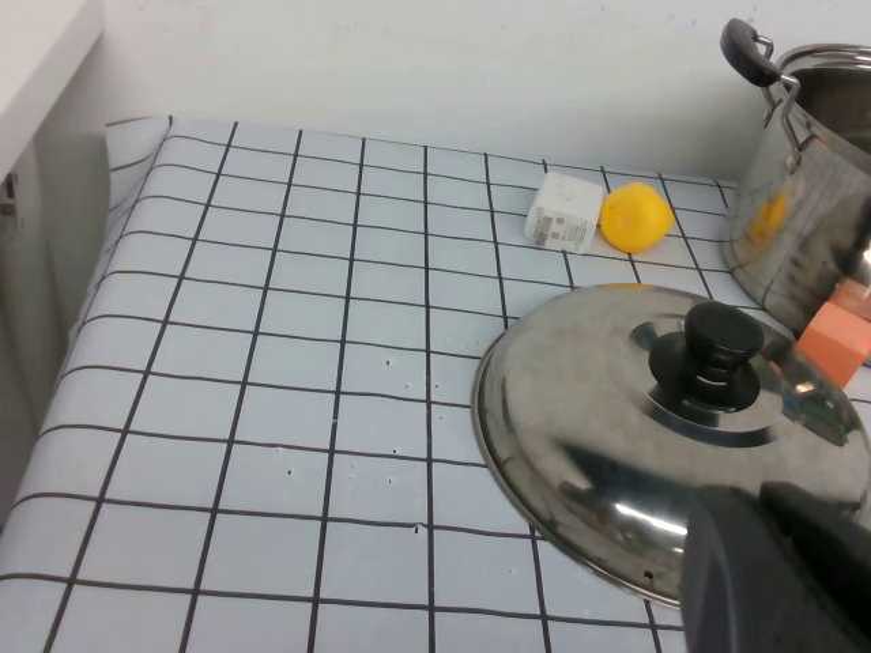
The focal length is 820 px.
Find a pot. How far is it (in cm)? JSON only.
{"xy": [796, 245], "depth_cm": 51.1}
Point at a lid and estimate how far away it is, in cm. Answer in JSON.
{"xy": [621, 400], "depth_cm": 38.6}
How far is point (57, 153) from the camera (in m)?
0.636
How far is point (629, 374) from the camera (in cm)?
39.8
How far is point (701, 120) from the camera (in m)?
0.663
